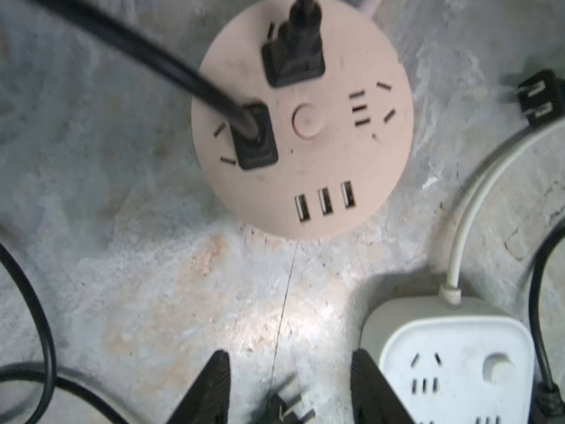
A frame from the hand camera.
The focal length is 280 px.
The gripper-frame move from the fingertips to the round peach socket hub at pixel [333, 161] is two centimetres right, four centimetres up and seven centimetres forward.
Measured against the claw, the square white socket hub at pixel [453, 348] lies right.
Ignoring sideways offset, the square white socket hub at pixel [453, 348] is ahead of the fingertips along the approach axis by four centimetres.
